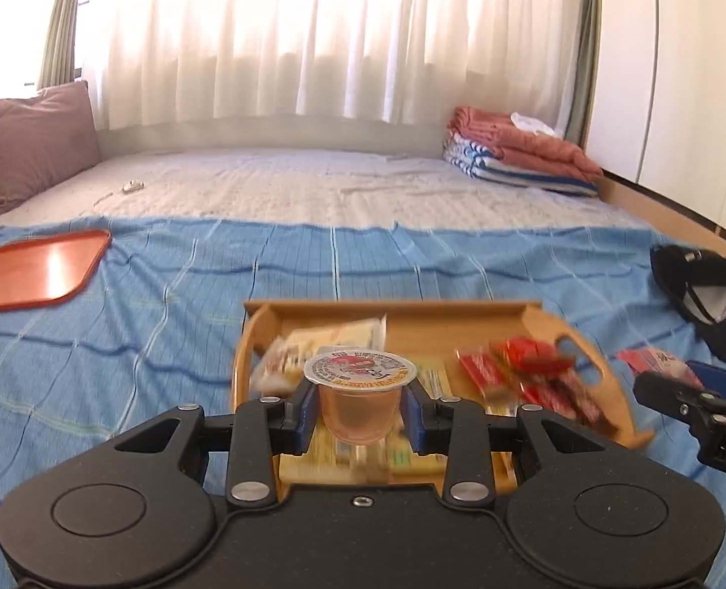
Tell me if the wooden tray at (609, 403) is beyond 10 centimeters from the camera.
yep
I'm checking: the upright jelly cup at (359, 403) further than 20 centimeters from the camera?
nope
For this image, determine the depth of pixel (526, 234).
The camera sees pixel (526, 234) at a depth of 75.5 centimeters.
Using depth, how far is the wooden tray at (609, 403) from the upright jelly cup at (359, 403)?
A string stretched from the wooden tray at (609, 403) to the upright jelly cup at (359, 403) would measure 31.1 centimeters.
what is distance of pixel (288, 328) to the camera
The distance between the camera and pixel (288, 328) comes out to 39.1 centimeters.
